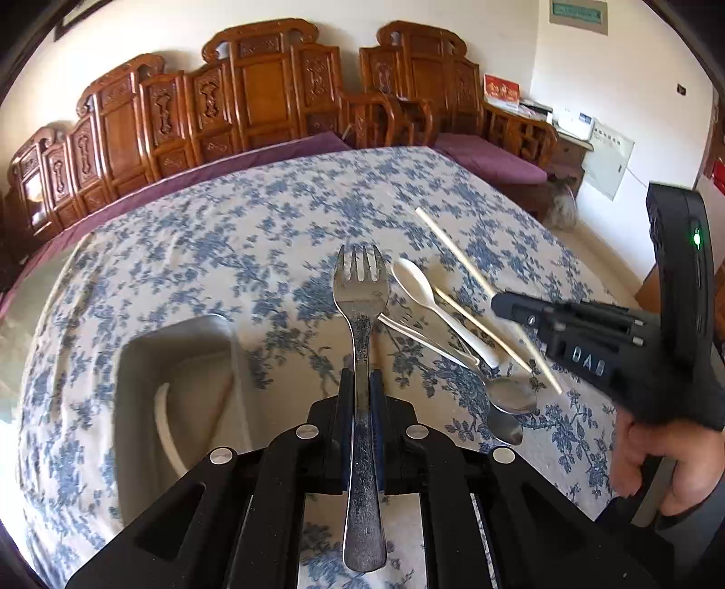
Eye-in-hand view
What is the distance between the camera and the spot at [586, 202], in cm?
around 123.8 cm
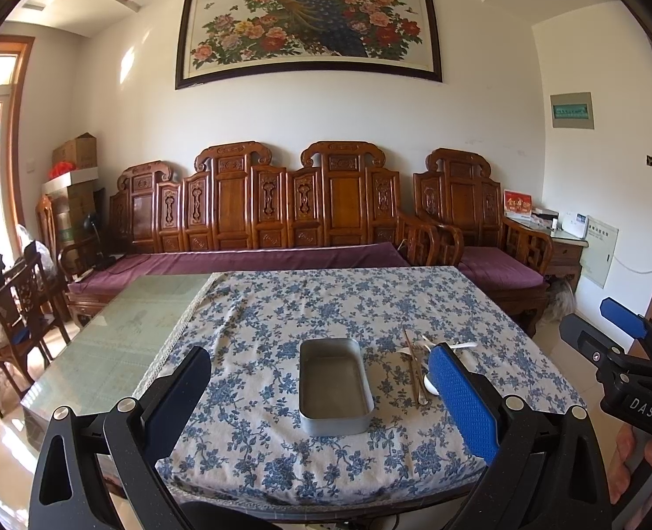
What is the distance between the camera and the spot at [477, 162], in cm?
around 158.8 cm
